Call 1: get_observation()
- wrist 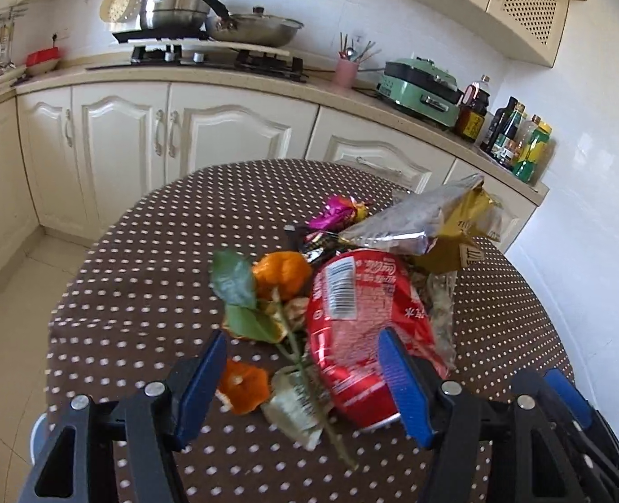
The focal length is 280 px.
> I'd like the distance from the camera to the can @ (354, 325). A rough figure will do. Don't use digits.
Fourteen centimetres
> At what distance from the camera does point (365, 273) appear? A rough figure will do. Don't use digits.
Sixteen centimetres
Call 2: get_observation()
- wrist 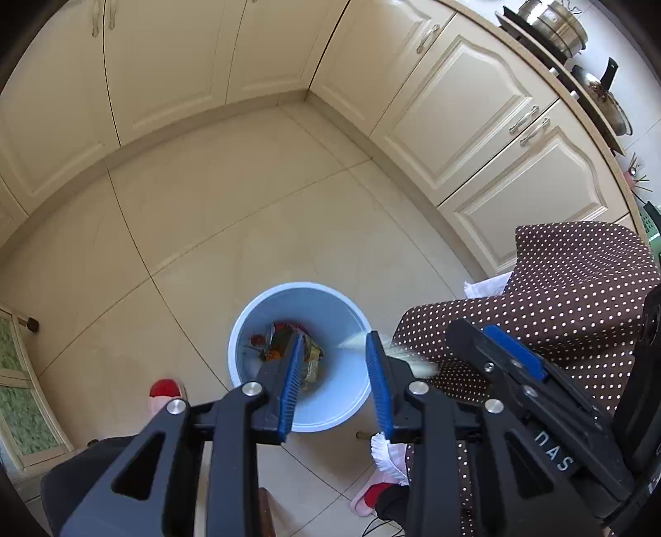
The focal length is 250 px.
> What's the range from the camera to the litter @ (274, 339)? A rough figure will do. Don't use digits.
Fifty-seven centimetres
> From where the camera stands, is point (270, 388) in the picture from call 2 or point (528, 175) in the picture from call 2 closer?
Point (270, 388) in the picture from call 2
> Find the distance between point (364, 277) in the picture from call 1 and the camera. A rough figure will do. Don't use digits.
Sixteen centimetres
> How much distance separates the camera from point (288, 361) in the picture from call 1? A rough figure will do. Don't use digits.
Sixteen centimetres
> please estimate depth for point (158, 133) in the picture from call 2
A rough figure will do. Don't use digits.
Sixty-three centimetres
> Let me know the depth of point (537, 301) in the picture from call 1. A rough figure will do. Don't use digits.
Thirty-two centimetres
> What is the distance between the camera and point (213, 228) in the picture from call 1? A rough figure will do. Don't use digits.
Twenty-four centimetres
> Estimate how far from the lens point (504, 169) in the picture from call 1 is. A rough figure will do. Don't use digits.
Seventy-one centimetres
